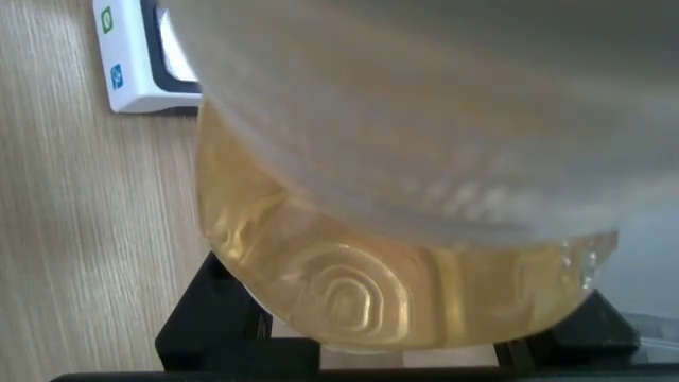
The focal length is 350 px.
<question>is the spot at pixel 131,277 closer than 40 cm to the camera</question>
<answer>Yep</answer>
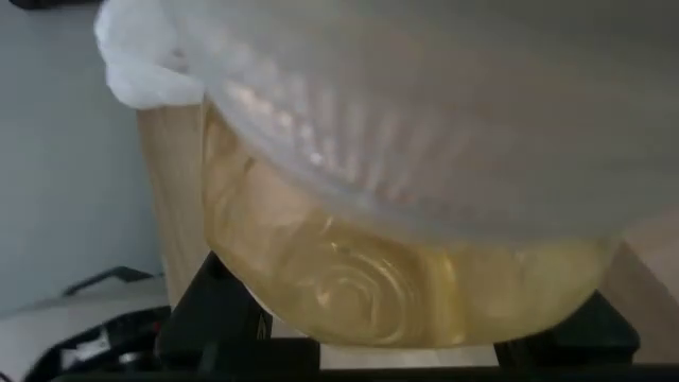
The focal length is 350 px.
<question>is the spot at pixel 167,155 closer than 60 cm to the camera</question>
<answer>Yep</answer>
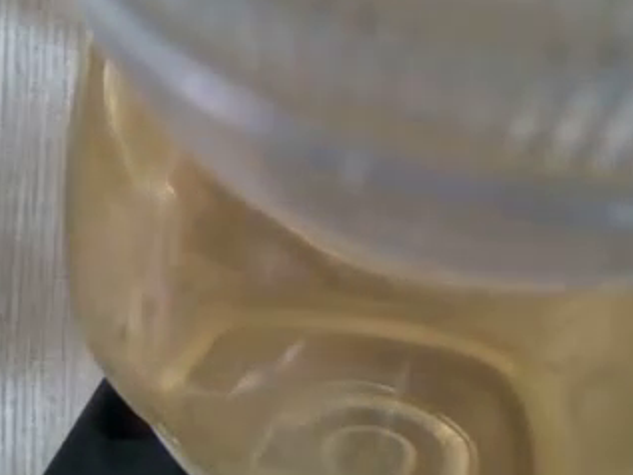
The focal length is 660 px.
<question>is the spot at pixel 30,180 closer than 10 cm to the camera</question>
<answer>Nope</answer>
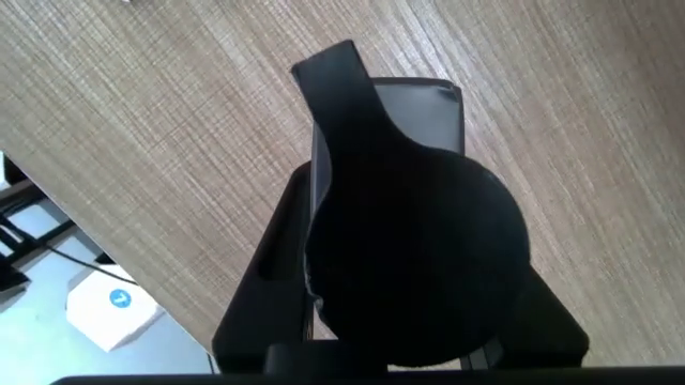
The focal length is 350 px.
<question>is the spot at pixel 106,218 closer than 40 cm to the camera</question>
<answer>Yep</answer>
